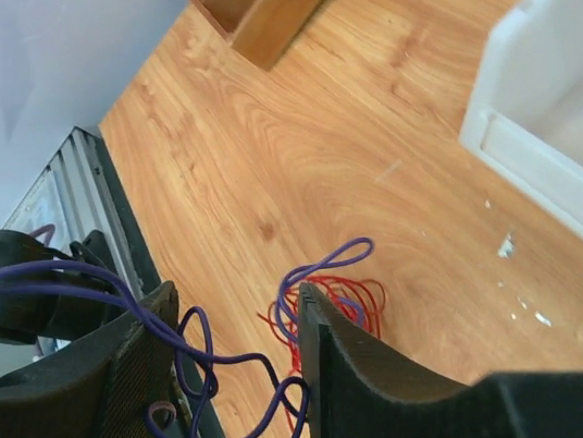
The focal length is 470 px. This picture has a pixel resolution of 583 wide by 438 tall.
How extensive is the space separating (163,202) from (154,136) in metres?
0.094

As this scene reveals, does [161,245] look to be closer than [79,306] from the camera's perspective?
No

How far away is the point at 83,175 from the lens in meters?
0.591

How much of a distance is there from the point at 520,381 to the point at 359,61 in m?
0.368

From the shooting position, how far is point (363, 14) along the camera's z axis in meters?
0.388

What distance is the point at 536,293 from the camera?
0.819 feet

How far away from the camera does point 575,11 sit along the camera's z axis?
0.228 metres

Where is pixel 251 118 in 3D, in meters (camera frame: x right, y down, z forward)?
(-0.037, -0.092, 0.429)

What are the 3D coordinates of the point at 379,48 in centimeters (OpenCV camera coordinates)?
(6.6, -13.0, 36.7)

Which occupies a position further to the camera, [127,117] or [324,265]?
[127,117]

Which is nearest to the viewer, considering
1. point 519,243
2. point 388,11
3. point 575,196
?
point 575,196

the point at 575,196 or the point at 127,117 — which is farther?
the point at 127,117

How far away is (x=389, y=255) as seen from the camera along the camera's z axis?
0.999ft

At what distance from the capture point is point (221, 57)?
1.605ft

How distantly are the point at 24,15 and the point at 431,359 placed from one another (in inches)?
22.61

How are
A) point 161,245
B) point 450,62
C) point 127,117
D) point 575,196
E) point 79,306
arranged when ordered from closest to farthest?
point 575,196, point 450,62, point 79,306, point 161,245, point 127,117

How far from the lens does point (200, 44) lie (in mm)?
523

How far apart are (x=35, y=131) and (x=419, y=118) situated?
537 mm

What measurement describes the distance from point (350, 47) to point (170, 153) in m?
0.216

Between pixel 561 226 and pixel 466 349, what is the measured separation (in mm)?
81

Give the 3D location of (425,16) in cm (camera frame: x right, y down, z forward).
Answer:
(9.7, -14.6, 35.0)

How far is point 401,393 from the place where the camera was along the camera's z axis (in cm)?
6.5

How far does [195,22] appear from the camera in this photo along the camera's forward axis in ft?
1.791
